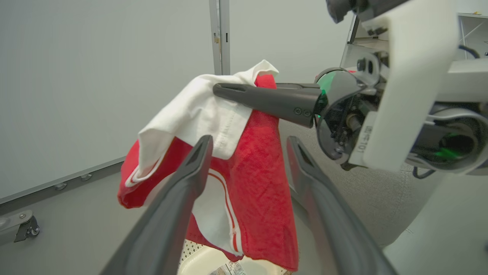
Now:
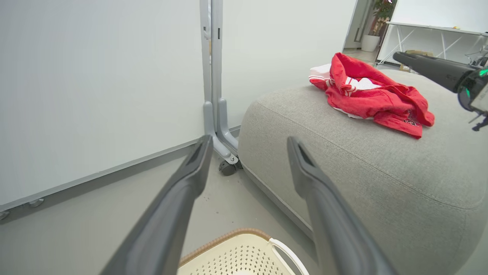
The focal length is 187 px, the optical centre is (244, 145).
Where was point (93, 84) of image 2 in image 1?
[128, 84]
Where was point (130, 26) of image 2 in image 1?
[155, 37]
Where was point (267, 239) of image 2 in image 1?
hidden
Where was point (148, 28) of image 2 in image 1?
[169, 38]
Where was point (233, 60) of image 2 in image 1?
[240, 59]
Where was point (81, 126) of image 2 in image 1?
[119, 118]
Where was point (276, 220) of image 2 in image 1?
hidden
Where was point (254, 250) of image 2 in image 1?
hidden
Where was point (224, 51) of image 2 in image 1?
[232, 52]
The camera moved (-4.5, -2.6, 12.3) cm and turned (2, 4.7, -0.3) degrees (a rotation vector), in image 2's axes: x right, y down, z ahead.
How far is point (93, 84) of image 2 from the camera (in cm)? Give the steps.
Match in image 1: (128, 84)
Lens distortion: too large to triangulate
Depth by eye ≈ 51.5 cm
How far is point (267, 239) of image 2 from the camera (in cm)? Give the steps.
Match in image 1: hidden, so can't triangulate
Depth by eye ≈ 41.1 cm
